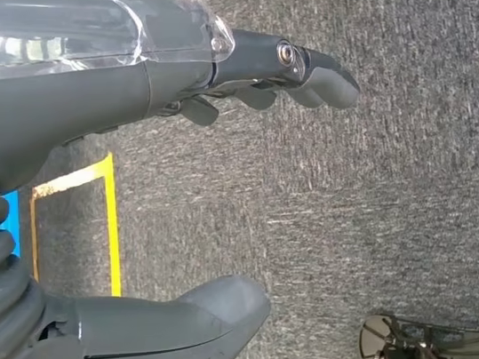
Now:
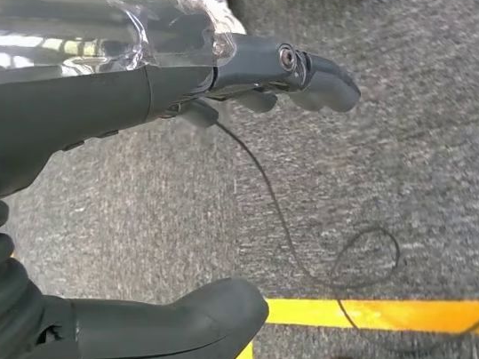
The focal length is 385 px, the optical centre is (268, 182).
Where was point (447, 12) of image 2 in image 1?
out of view
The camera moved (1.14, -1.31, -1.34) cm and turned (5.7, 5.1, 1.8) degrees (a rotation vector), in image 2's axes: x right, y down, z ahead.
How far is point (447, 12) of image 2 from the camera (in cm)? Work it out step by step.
Match in image 1: out of view, so can't triangulate
Estimated depth ≈ 41.8 cm
